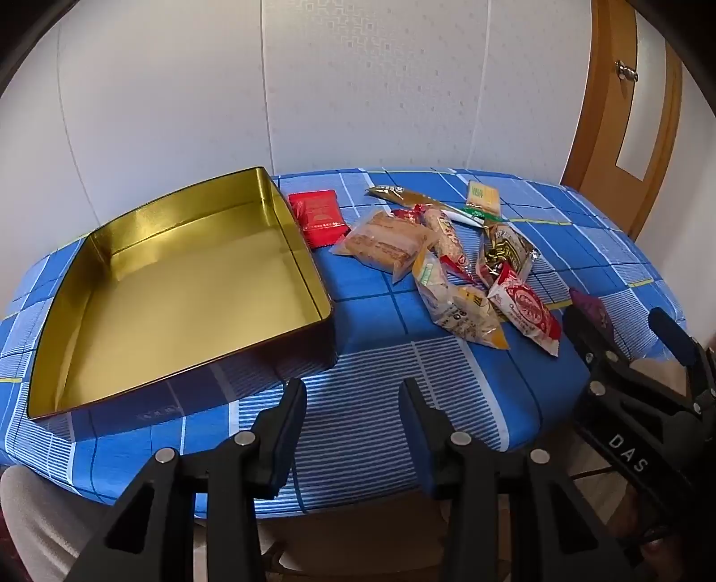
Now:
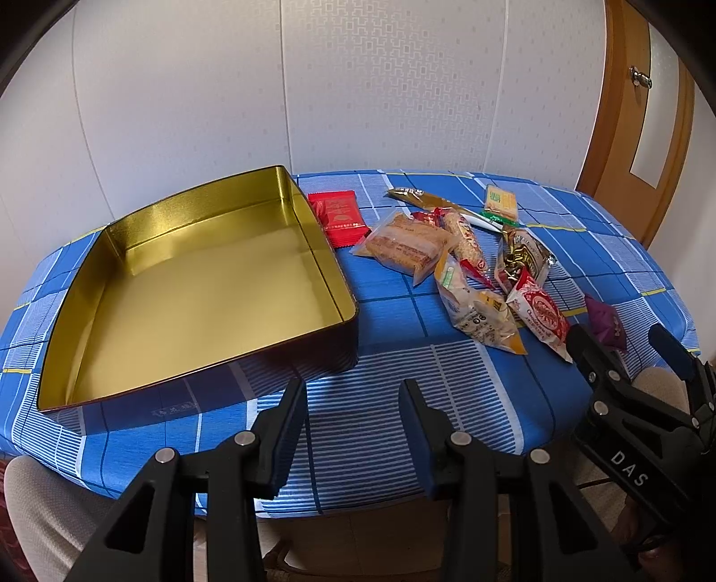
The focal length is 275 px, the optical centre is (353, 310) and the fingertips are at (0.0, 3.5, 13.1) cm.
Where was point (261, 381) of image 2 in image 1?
[242, 383]
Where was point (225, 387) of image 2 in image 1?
[207, 389]
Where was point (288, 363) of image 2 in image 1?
[268, 364]
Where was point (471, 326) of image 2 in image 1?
[452, 322]
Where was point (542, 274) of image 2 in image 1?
[525, 268]
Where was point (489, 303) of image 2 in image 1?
[469, 298]
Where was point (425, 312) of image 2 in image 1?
[405, 309]
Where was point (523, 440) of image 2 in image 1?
[509, 435]
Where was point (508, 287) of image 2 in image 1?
[490, 282]
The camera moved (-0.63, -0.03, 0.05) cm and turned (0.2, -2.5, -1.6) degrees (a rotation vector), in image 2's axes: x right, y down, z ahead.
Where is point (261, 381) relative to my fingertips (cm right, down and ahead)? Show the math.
In image 1: (242, 383)
Lens distortion: small
With the camera's turn undone = (242, 383) rotated by (-0.2, 2.5, 1.6) degrees = (254, 380)
Parallax in x = 254 - 261 = -7 px, too small to triangulate
Estimated depth: about 15.6 cm
Right of the camera: about -5.5 cm
Down from the camera: about 4.3 cm
From the fingertips = (right, down, depth) - fingertips = (-5.5, 4.3, 15.6) - (0.0, 3.5, 13.1) = (-5.5, 0.8, 2.5) cm
Would the fingertips close on that exact spot? no
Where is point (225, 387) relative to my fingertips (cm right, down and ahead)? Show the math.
In image 1: (207, 389)
Lens distortion: too large to triangulate
Estimated depth: about 14.6 cm
Right of the camera: about -7.6 cm
Down from the camera: about 4.5 cm
From the fingertips = (right, down, depth) - fingertips = (-7.6, 4.5, 14.6) - (0.0, 3.5, 13.1) = (-7.6, 1.0, 1.5) cm
Would the fingertips close on that exact spot? no
